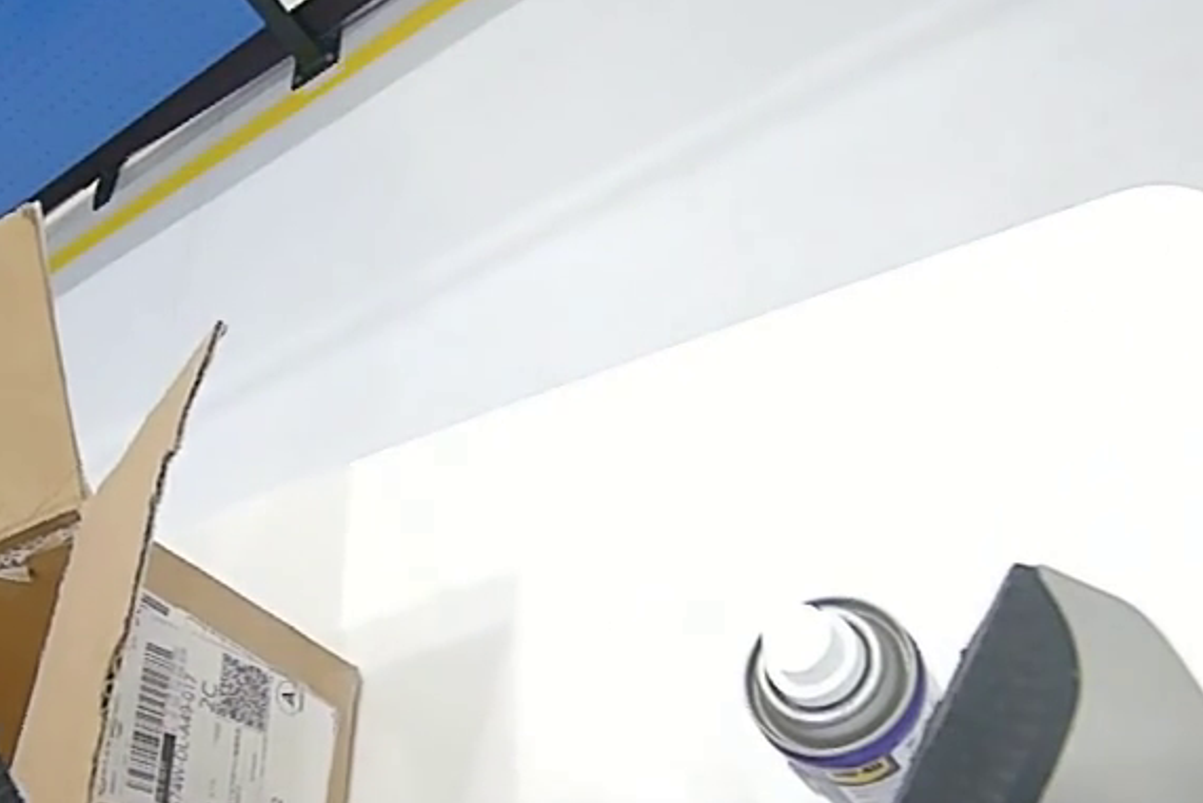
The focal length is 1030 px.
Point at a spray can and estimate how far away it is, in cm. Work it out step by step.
Position in the image: (831, 683)
Opposite edges: (790, 766), (906, 632)
Apparent size = √((906 - 790)² + (766 - 632)²) = 177 px
True size ≈ 4.4 cm
Depth = focal length × true size / apparent size = 1030 × 4.4 / 177 = 25.6 cm
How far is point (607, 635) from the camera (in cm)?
41.6
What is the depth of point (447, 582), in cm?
47.5
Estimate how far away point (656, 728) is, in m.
0.387
